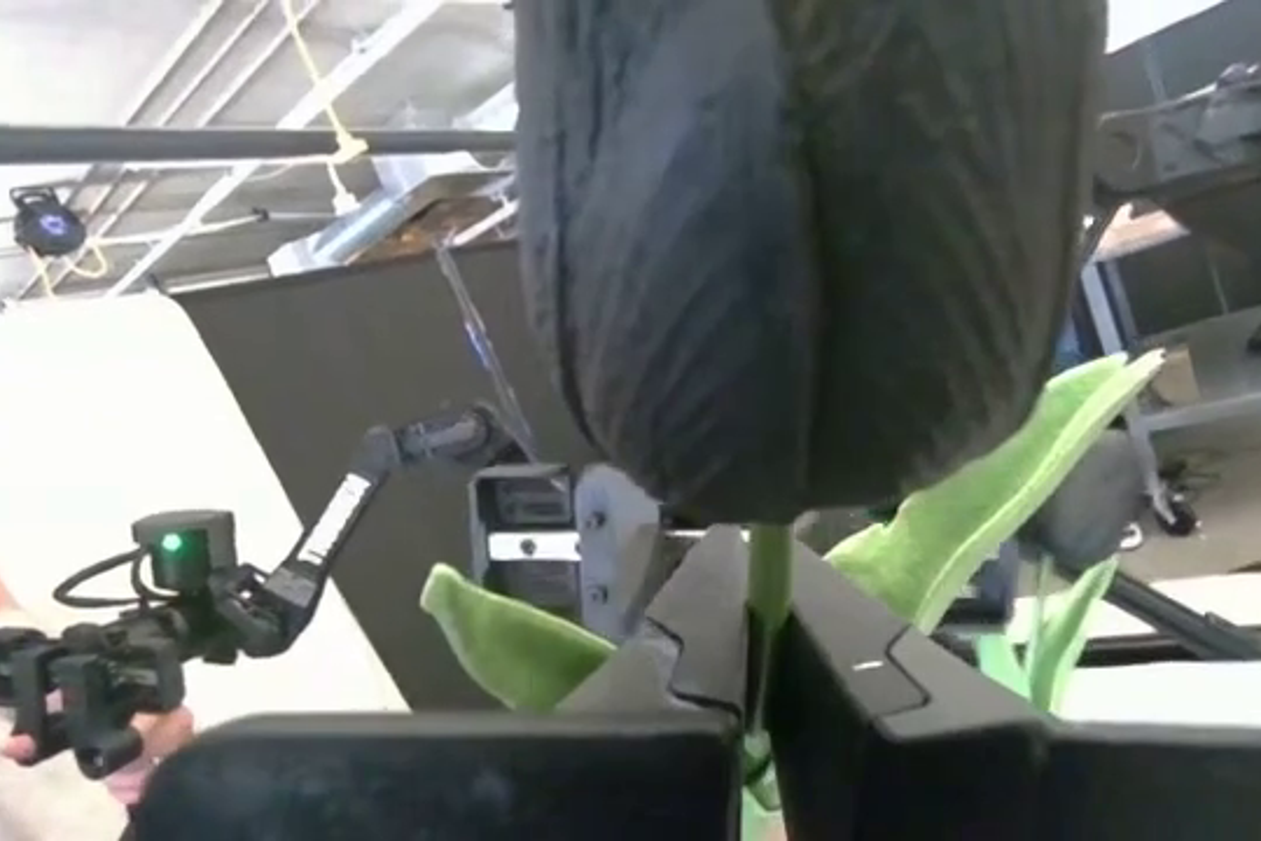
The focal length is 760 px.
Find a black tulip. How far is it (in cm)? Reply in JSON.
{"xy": [804, 246], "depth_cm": 6.1}
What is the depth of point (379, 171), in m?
4.245
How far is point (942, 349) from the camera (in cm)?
6.8
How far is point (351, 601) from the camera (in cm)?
194.3
